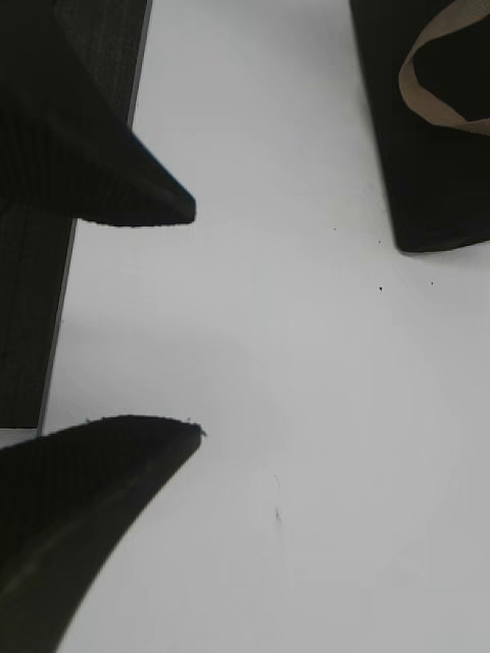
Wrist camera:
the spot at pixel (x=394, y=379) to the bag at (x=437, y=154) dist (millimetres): 195
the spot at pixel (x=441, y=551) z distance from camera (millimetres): 484
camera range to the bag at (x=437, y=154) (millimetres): 399
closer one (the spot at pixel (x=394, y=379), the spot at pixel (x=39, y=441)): spot at pixel (x=39, y=441)
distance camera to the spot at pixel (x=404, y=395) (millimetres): 467
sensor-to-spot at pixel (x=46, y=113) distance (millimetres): 64
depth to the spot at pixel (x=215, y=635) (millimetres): 347
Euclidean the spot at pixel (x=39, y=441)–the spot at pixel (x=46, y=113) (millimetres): 67
